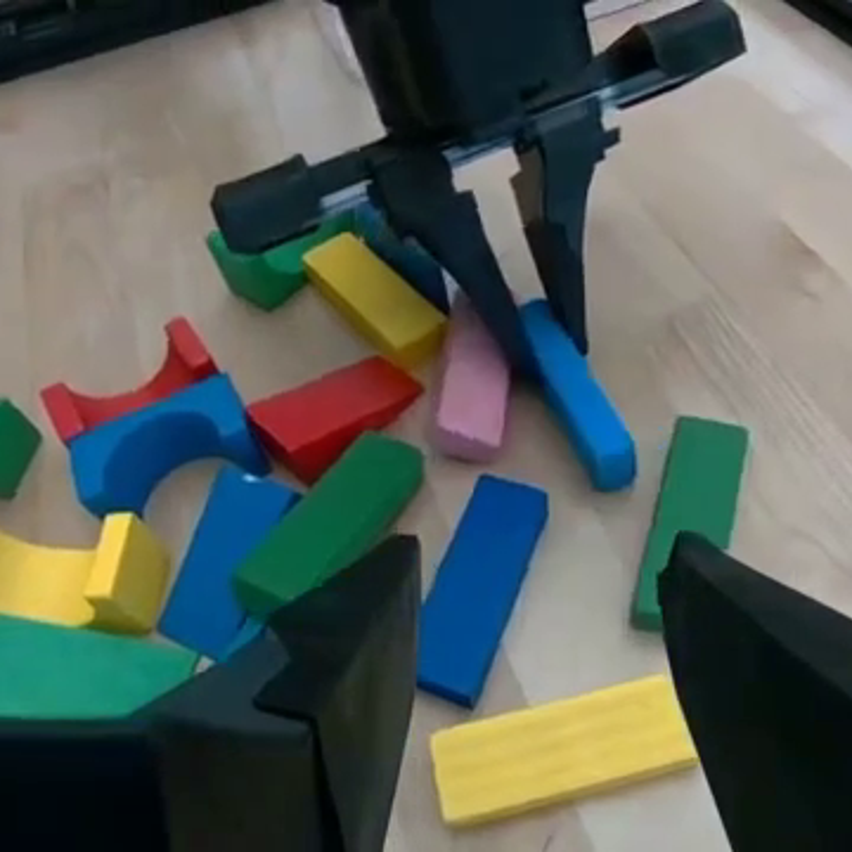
The yellow block at <528, 758> sits 12.0 centimeters from the gripper's fingertips.
Measured at the fingertips, my distance to the blue block at <481, 576> is 13.6 centimeters.
From the fingertips, the distance to the green block at <706, 450> comes to 16.1 centimeters.
